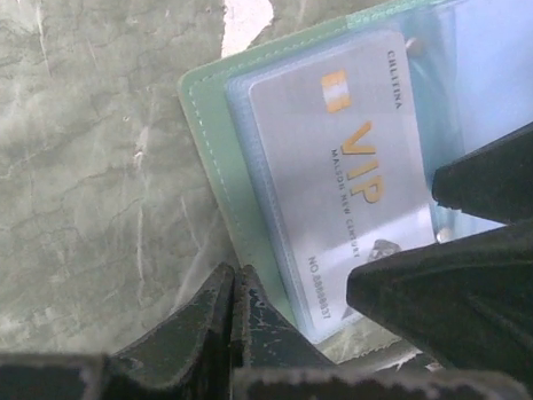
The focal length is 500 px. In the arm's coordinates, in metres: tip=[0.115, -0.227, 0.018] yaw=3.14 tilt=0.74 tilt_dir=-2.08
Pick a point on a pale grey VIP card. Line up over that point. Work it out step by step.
Pale grey VIP card: pixel (334, 111)
Where the gripper would land: (220, 258)
Offset right in the image ≈ 0.031 m
Offset up in the image ≈ 0.048 m
Image right, in the arm's axes = (cos(yaw), sin(yaw)) = (cos(3.14), sin(3.14)) = (-1.000, 0.002)
Image up, in the arm's axes = (-sin(yaw), cos(yaw)) = (-0.002, -1.000)
Move = offset right × image right + offset up × image up = 0.031 × (-1.000, 0.002) + 0.048 × (-0.002, -1.000) = (-0.031, -0.048) m
New position = tip + move = (0.115, -0.227) + (-0.031, -0.048) = (0.084, -0.275) m
Length of the move = √((-0.031)² + (-0.048)²) = 0.057 m
Lined up already (within 0.02 m)? 0.057 ≥ 0.02, so no
